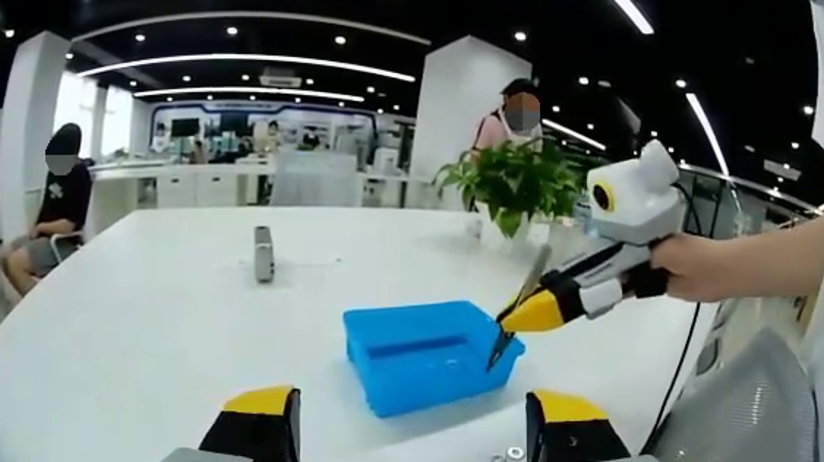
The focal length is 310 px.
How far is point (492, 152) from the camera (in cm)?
75.3
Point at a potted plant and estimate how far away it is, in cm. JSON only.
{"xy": [517, 177], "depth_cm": 68.8}
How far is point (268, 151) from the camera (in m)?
4.363
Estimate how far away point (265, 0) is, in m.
2.309
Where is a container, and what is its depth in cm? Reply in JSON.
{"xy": [423, 358], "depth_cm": 34.3}
